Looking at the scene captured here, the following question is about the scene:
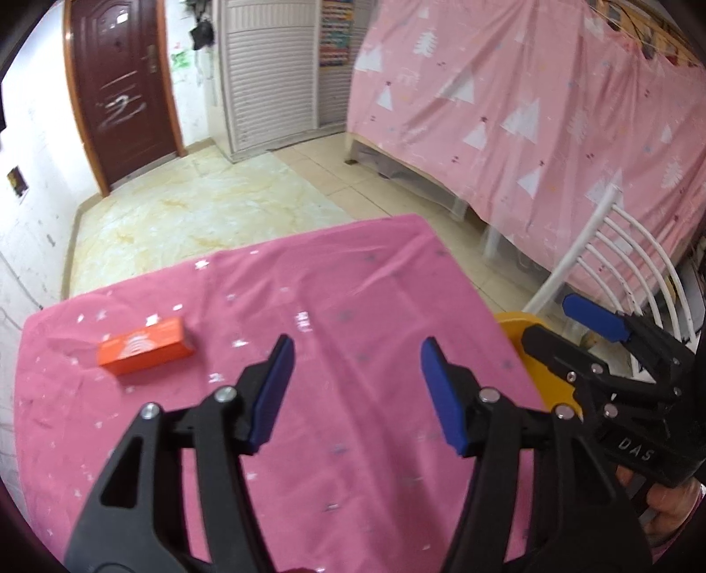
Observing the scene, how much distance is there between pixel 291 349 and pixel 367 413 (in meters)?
0.093

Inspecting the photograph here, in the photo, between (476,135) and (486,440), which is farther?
(476,135)

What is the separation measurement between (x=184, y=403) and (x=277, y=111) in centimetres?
217.3

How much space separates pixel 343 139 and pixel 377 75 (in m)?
0.923

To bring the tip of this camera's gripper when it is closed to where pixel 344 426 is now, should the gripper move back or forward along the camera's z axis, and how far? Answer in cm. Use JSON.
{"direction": "forward", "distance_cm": 3.5}

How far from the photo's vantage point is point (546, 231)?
1.016 metres

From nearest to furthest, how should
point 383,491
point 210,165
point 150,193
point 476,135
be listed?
point 383,491
point 476,135
point 150,193
point 210,165

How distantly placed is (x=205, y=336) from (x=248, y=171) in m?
1.885

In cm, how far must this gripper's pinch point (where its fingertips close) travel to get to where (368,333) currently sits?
8.3

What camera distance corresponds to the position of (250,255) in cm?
24.8

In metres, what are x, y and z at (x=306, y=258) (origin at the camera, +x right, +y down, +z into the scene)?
(-0.048, -0.020, 0.254)

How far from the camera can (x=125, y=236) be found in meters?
1.286

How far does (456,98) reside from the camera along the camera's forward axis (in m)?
1.081

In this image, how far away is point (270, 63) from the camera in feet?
4.614

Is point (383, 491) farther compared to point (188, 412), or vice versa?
point (383, 491)

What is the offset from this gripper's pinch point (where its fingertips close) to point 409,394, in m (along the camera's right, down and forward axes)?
(0.038, 0.050, 0.053)

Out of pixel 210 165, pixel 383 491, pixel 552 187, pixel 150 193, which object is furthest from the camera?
pixel 210 165

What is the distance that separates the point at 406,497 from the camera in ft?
0.439

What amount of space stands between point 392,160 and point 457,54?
33.13 inches

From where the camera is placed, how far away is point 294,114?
187.7 centimetres

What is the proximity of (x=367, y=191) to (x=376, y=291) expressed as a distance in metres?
1.544

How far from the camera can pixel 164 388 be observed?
0.161 meters

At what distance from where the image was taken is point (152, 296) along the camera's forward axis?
0.687 feet

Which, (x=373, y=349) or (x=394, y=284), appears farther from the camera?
(x=394, y=284)

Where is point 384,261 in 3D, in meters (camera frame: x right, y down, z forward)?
(0.026, -0.016, 0.260)

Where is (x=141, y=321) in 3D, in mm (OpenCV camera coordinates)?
(-200, 40, 192)

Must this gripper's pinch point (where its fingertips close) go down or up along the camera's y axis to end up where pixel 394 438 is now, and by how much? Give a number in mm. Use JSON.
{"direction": "down", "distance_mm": 75}
